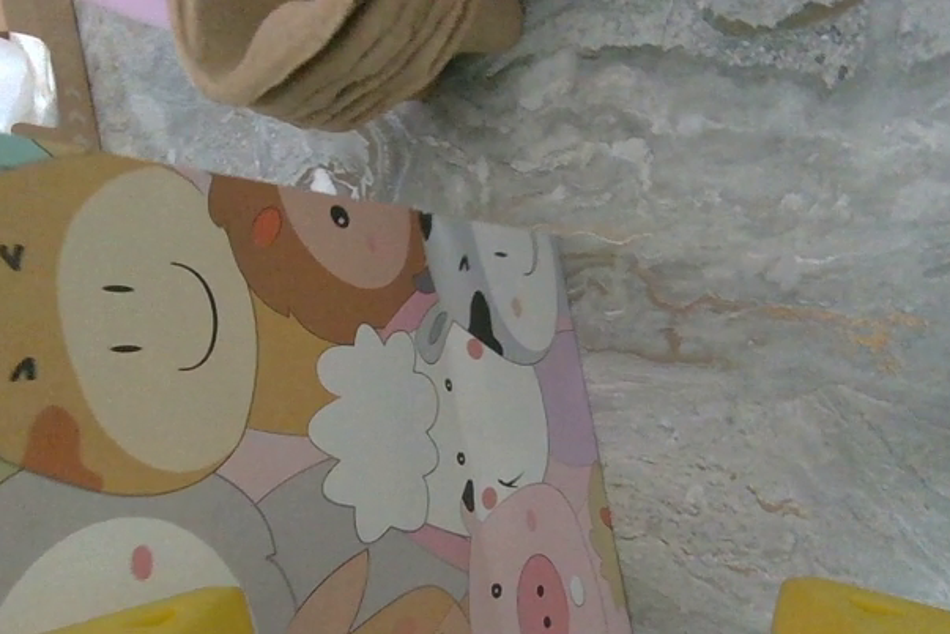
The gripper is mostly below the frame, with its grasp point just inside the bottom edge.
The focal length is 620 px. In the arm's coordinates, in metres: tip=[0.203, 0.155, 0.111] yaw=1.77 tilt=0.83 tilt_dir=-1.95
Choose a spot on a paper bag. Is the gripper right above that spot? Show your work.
Paper bag: at (309, 401)
Going straight down, the gripper lands at: (757, 498)
Gap right in the image ≈ -0.050 m
Gap up in the image ≈ 0.030 m
Image right, in the arm's axes = (cos(yaw), sin(yaw)) = (cos(1.77), sin(1.77)) = (-0.198, 0.980)
Image up, in the arm's axes = (-sin(yaw), cos(yaw)) = (-0.980, -0.198)
Move = gap right · image right + gap up · image up = -0.050 · (-0.198, 0.980) + 0.030 · (-0.980, -0.198) = (-0.019, -0.055) m
New position = tip + move = (0.203, 0.155) + (-0.019, -0.055) = (0.184, 0.100) m
Length of the move = √((-0.019)² + (-0.055)²) = 0.058 m
Lined up (within 0.02 m)? 0.058 ≥ 0.02, so no
